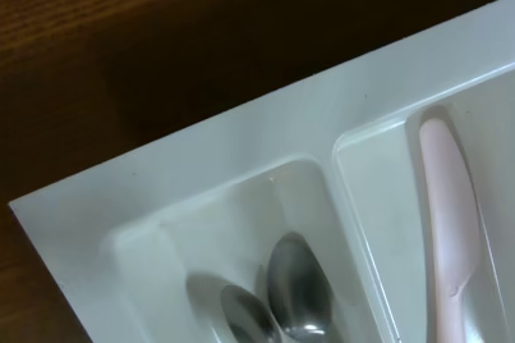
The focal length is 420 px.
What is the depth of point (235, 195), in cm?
17.6
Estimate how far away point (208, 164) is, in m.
0.13
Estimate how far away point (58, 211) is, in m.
0.12
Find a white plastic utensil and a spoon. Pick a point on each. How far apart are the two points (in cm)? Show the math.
White plastic utensil: pixel (454, 209), depth: about 18.6 cm
Spoon: pixel (297, 280), depth: about 18.6 cm
Difference across the image: about 7.8 cm
Depth difference = 18.6 - 18.6 = 0.0 cm
Straight-line distance = sqrt(difference across the image^2 + depth difference^2) = sqrt(7.8^2 + 0.0^2) = 7.8 cm
